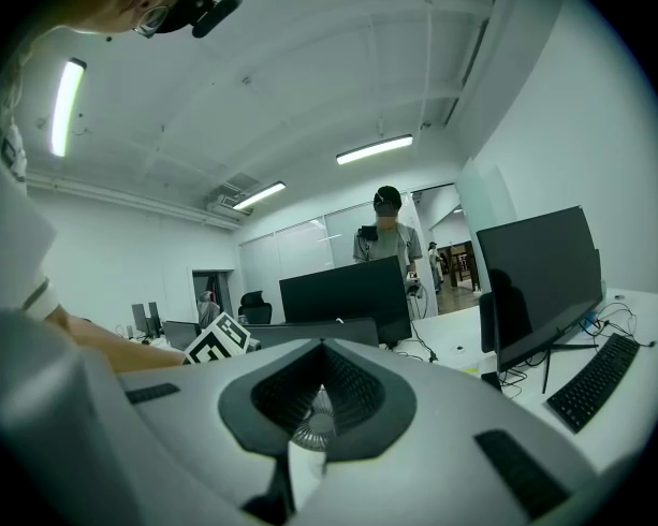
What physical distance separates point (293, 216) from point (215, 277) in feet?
8.241

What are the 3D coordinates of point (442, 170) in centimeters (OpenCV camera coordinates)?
(207.8, -168.4, 236.4)

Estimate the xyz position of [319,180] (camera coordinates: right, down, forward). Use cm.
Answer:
(-19.4, -168.1, 309.9)

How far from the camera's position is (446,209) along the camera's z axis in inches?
102.57

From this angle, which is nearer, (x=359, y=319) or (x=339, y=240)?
(x=359, y=319)

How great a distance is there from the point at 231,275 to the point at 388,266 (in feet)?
13.864

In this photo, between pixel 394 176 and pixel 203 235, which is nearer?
pixel 394 176

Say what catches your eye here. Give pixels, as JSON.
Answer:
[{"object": "person", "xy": [386, 235]}, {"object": "fan", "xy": [311, 422]}]

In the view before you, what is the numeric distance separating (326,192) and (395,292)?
2852mm

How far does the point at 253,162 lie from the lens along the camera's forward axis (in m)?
2.525

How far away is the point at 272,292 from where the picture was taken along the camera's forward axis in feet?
11.223

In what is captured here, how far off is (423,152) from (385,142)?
1184mm

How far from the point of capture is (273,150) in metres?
2.363

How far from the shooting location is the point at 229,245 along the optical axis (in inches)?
147.69

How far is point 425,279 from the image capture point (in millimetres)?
2478

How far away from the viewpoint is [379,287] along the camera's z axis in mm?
680

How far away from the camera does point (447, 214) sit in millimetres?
2574

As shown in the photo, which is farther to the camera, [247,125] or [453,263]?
[453,263]
